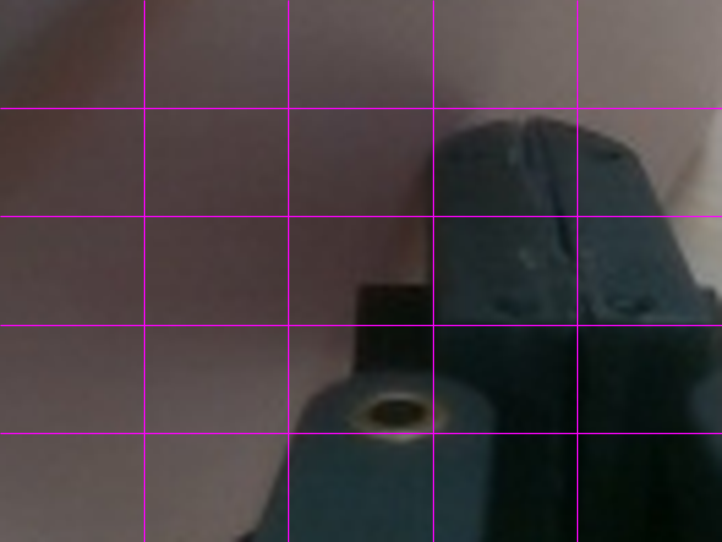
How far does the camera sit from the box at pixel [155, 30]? 7.2 cm
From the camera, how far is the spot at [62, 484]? 9.2 cm
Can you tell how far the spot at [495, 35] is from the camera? 10.1 cm
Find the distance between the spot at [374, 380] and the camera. 7.6 cm
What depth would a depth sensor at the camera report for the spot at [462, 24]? 9.5 cm
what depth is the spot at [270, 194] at 8.8 cm
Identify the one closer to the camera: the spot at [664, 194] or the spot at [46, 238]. The spot at [46, 238]
